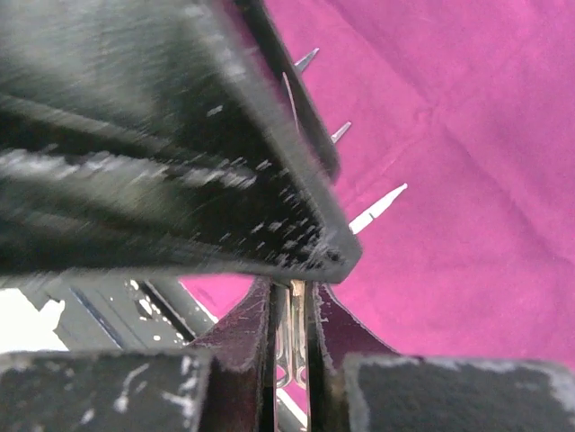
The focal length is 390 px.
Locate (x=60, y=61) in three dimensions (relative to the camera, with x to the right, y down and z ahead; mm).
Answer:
(-28, -19, 49)

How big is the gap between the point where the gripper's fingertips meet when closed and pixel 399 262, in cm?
23.4

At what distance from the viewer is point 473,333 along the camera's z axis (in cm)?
35.4

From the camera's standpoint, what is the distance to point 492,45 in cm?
31.9

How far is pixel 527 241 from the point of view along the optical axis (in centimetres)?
33.4

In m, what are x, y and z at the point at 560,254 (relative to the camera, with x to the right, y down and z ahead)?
(0.242, 0.034, 0.330)

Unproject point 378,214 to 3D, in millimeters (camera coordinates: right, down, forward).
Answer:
(85, -1, 356)

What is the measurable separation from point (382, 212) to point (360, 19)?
172 mm

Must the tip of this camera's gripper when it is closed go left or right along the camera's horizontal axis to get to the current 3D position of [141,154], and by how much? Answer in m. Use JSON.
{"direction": "left", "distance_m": 0.024}

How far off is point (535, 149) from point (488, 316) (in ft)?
0.508

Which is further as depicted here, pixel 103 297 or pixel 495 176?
pixel 103 297

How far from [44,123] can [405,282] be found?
0.348m

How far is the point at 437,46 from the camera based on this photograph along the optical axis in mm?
328

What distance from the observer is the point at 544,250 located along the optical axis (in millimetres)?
332

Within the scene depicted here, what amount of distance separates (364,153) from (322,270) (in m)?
0.284

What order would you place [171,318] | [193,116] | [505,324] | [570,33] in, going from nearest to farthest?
[193,116] < [570,33] < [505,324] < [171,318]

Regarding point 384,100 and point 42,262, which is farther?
point 384,100

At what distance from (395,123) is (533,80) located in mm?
118

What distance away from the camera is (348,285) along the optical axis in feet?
1.217

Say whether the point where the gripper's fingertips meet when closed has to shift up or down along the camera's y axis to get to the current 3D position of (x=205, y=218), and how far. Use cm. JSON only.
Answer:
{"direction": "up", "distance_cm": 2.1}

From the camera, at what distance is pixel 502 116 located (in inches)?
12.78

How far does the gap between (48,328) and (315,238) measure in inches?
18.42

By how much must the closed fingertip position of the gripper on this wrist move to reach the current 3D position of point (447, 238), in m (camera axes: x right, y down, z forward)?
(0.143, -0.001, 0.199)

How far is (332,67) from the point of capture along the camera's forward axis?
1.139ft

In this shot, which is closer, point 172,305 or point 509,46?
point 509,46

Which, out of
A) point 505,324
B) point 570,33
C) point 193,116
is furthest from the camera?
point 505,324

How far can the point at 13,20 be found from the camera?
46 mm
